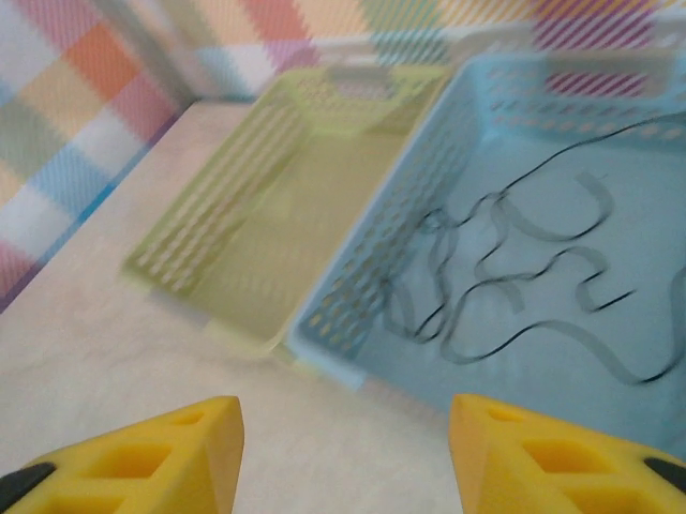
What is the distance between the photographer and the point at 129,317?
469 mm

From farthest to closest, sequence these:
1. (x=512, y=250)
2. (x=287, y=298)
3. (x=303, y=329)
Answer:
(x=287, y=298) > (x=512, y=250) > (x=303, y=329)

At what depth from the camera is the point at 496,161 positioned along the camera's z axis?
1.264 feet

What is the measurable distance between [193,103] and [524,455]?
0.79 metres

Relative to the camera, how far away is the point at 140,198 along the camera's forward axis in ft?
2.01

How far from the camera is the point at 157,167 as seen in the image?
647 millimetres

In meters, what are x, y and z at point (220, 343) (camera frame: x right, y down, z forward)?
(-0.111, 0.080, 0.397)

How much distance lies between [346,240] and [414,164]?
0.09 m

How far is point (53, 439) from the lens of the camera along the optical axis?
0.41m

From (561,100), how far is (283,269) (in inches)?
11.15

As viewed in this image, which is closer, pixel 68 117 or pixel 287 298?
pixel 287 298

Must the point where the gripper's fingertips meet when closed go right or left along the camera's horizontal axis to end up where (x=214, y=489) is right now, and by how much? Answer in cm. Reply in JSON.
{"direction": "left", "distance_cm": 2.4}

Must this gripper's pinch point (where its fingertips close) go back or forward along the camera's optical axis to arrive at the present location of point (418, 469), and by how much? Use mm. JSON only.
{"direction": "forward", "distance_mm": 179}

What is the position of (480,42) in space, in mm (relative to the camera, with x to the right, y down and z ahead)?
(140, -212, 408)

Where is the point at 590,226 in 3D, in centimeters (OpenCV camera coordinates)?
(19.0, -2.4, 31.5)

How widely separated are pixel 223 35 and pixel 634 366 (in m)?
0.62

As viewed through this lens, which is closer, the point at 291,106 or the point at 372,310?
the point at 372,310

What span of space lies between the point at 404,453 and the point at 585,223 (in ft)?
0.71

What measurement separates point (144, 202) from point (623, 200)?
0.57m

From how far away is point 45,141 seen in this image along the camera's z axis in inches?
24.64

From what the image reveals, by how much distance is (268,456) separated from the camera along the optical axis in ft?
1.03

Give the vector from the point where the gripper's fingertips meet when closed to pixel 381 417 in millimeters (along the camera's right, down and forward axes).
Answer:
(29, 78, 207)

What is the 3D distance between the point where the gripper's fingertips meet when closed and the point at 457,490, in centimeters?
20.8

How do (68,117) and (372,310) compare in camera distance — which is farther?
(68,117)

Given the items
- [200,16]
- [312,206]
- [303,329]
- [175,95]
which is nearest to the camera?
[303,329]

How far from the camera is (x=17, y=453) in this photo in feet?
1.36

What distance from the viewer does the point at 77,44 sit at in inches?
24.80
